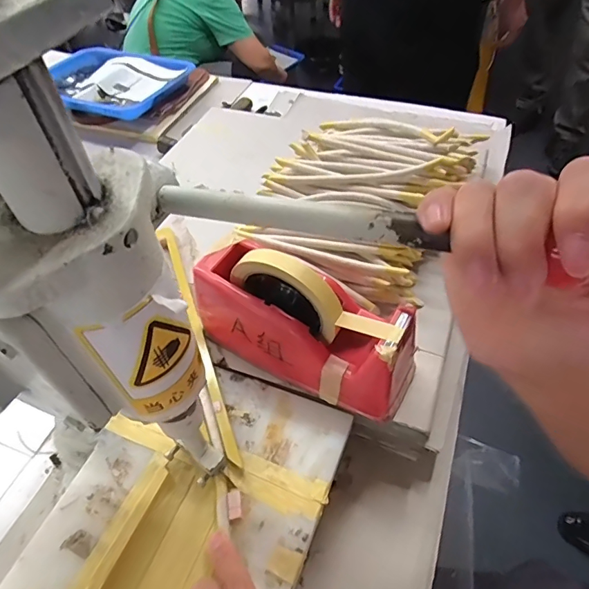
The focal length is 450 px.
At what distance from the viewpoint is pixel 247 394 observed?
416mm

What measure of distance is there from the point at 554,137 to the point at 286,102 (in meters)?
1.399

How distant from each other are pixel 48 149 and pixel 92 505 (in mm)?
316

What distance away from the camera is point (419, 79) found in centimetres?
126.2

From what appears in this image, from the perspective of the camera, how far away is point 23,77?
0.431 ft

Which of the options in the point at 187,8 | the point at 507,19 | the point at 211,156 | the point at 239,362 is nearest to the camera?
the point at 239,362

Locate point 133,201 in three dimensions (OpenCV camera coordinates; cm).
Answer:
(-6.2, -3.6, 17.3)

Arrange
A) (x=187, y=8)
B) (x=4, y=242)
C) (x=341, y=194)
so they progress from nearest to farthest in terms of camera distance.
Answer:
(x=4, y=242)
(x=341, y=194)
(x=187, y=8)

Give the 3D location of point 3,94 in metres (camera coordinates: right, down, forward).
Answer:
(-0.082, -0.056, 0.126)

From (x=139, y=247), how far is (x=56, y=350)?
5.7 cm

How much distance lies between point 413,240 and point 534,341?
7.6 cm

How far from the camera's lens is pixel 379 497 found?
40.7cm

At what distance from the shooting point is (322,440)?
383mm

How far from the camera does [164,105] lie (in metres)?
0.795

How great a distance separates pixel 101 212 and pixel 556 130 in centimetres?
197.1

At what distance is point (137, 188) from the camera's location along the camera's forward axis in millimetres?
178

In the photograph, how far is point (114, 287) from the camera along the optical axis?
6.89 inches

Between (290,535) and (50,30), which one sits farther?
(290,535)

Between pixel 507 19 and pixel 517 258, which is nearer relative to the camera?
pixel 517 258

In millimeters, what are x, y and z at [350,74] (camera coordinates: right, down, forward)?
(174, -680, 1380)

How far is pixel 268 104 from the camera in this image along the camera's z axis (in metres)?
0.829

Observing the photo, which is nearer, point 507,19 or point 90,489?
point 90,489

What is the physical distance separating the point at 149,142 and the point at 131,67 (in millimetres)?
199
